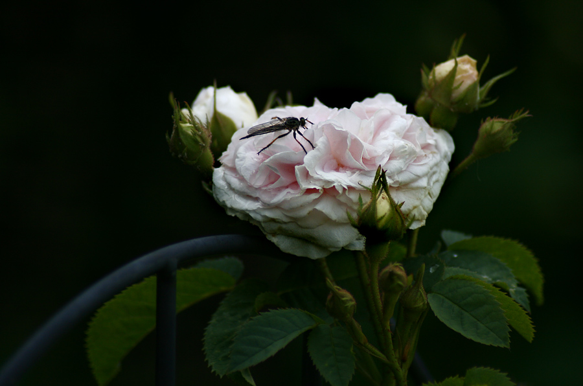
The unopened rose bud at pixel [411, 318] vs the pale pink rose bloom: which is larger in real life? the pale pink rose bloom
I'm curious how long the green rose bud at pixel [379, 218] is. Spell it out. two centimetres
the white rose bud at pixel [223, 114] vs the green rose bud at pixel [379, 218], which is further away the white rose bud
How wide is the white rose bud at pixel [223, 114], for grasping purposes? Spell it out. two centimetres
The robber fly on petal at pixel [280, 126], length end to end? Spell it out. two centimetres
